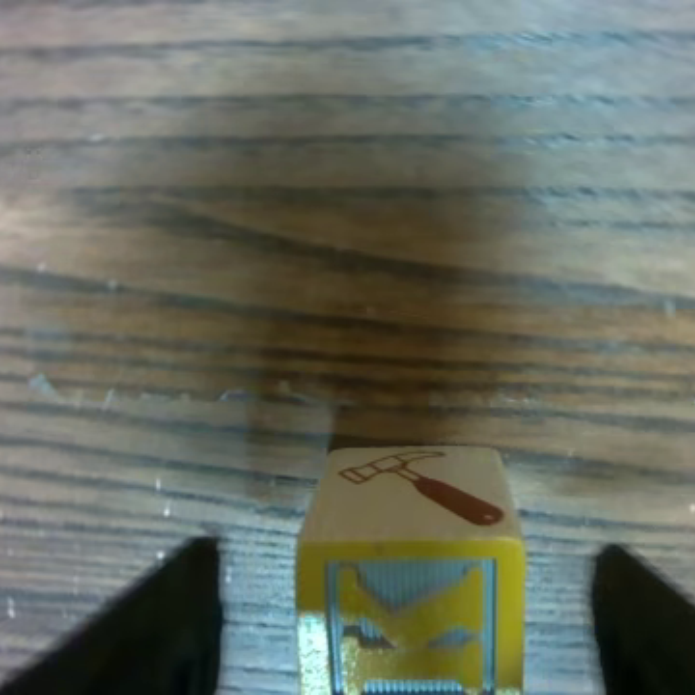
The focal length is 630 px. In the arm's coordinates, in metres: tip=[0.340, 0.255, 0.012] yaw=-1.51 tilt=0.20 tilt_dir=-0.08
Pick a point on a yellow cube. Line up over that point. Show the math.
Yellow cube: at (410, 553)
Going straight down, the gripper lands at: (421, 574)
Offset right in the picture ≈ -0.001 m
Offset up in the picture ≈ 0.012 m
Picture right, in the arm's axes = (cos(yaw), sin(yaw)) = (cos(-1.51), sin(-1.51)) = (0.061, -0.998)
Picture up, in the arm's axes = (-sin(yaw), cos(yaw)) = (0.998, 0.061)
Move = offset right × picture right + offset up × picture up = -0.001 × (0.061, -0.998) + 0.012 × (0.998, 0.061) = (0.012, 0.002) m
New position = tip + move = (0.340, 0.255) + (0.012, 0.002) = (0.352, 0.257) m
Distance to move = √(0.012² + 0.002²) = 0.012 m
Lined up before the move (within 0.02 m)? 0.012 < 0.02, so yes
